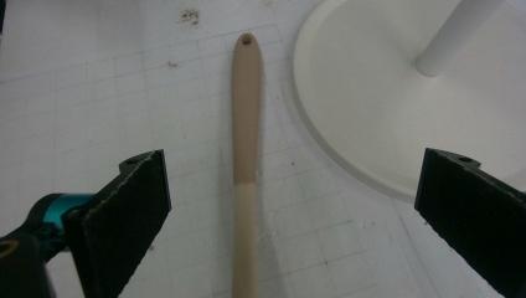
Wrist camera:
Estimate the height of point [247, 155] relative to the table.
1.7 centimetres.

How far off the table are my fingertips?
7.2 centimetres.

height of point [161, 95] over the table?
0.0 centimetres.

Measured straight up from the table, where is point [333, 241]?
0.0 centimetres.

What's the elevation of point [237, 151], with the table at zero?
1.6 centimetres.

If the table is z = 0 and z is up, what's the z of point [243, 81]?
1.5 centimetres.

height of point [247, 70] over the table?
1.6 centimetres.

